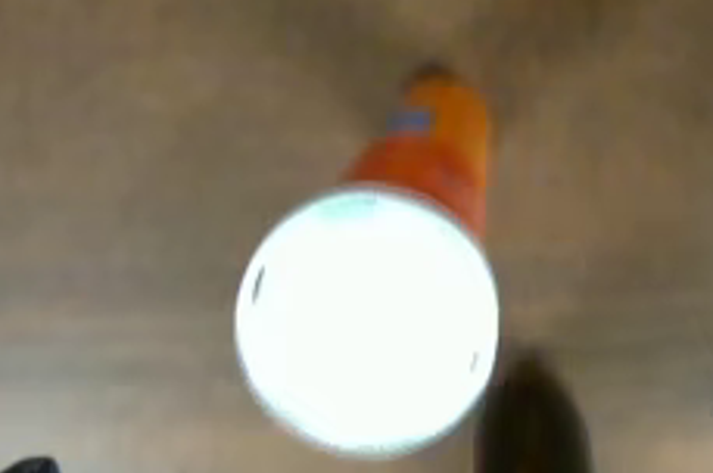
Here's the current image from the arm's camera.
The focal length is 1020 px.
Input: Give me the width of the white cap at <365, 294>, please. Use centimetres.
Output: Roughly 3.4 cm.
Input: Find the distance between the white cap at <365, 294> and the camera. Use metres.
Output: The white cap at <365, 294> sits about 0.131 m away.
